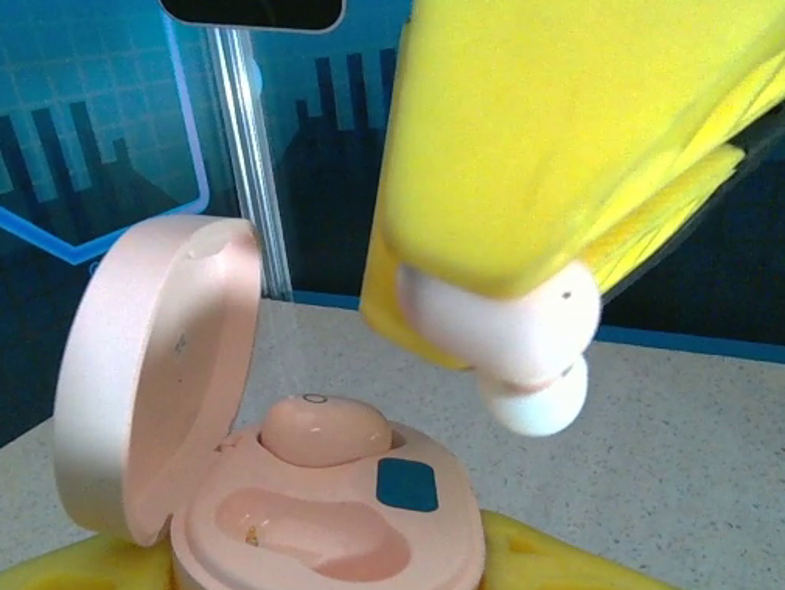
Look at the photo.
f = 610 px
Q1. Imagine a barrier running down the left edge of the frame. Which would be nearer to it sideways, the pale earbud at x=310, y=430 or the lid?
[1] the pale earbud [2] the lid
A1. 2

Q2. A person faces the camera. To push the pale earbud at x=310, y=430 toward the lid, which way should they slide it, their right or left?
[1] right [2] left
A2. 1

